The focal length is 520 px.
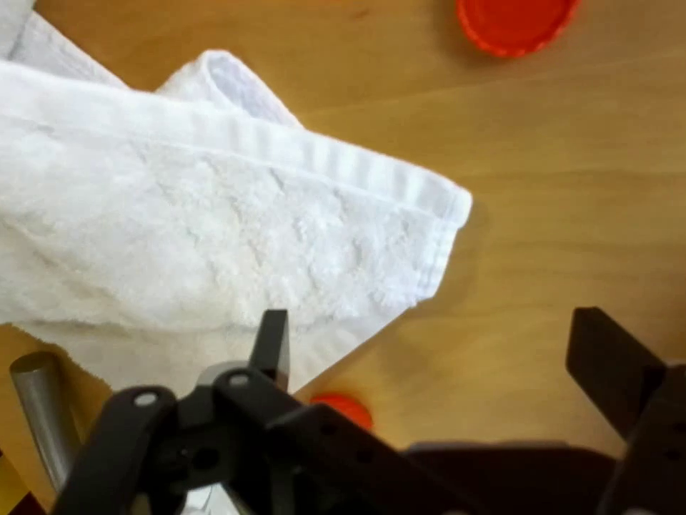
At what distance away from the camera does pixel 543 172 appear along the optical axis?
16.9 centimetres

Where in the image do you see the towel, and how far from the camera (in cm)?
(195, 214), 17.7 cm

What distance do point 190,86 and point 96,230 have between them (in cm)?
5.5

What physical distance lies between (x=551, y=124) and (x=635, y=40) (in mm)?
30

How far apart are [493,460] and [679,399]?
0.042 meters

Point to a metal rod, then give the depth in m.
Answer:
[44,414], 0.293 m

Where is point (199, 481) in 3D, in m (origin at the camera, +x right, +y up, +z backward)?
(-0.032, -0.049, -0.114)

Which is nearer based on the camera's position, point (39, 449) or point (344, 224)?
point (344, 224)

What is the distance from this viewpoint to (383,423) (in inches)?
9.92

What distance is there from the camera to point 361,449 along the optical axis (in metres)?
0.087

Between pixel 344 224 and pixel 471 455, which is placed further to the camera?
pixel 344 224

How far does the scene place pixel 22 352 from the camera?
306 mm

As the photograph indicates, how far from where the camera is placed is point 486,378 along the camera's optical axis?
219 millimetres

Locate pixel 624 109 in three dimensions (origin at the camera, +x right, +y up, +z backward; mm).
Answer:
(81, 43, -153)

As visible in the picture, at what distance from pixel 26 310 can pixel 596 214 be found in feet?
0.715

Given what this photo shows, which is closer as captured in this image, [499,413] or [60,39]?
[60,39]

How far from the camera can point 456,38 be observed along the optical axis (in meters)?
0.157

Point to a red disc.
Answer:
(346, 410)

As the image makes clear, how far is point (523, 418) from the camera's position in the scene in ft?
0.735

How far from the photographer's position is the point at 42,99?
0.138 metres
